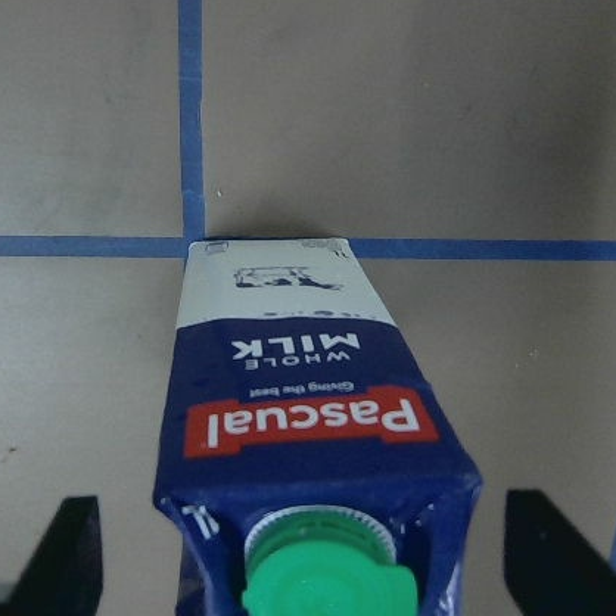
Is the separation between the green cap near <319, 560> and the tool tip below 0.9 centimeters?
No.
